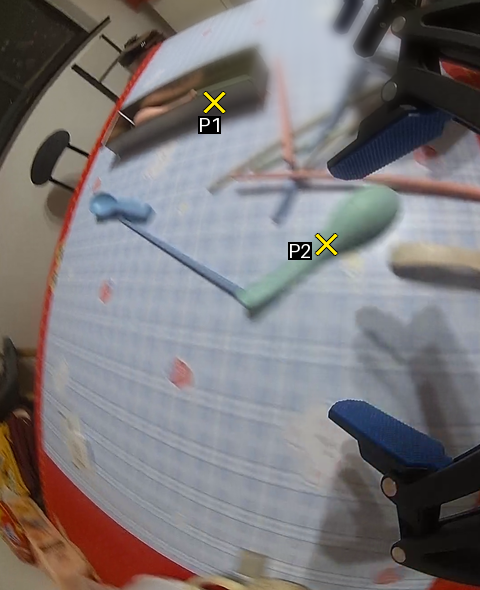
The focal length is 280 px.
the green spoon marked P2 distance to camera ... 194mm
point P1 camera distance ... 284mm
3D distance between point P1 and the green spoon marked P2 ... 239mm
